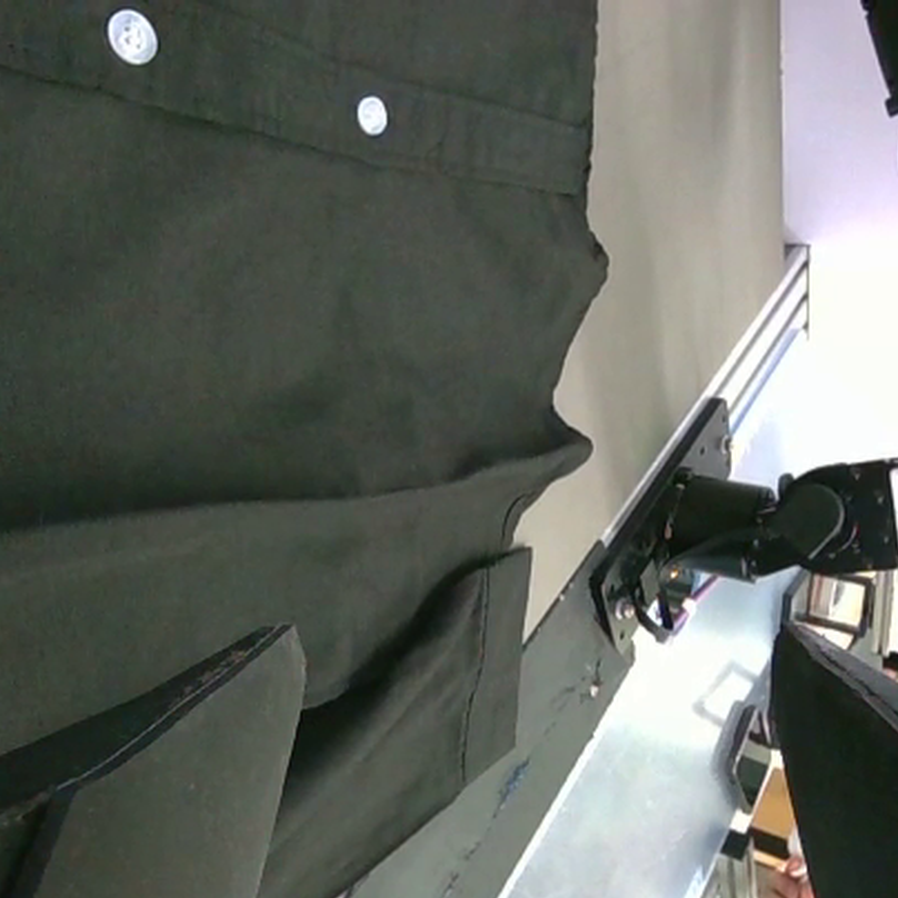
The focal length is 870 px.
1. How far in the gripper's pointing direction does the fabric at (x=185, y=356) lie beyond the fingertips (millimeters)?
113 mm.
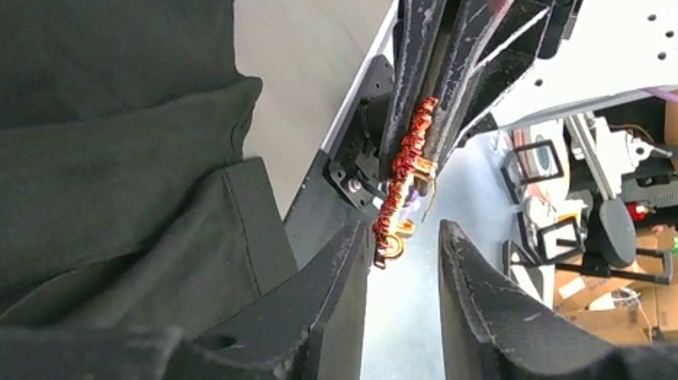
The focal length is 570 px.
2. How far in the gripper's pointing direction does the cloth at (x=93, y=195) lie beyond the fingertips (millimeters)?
118 mm.
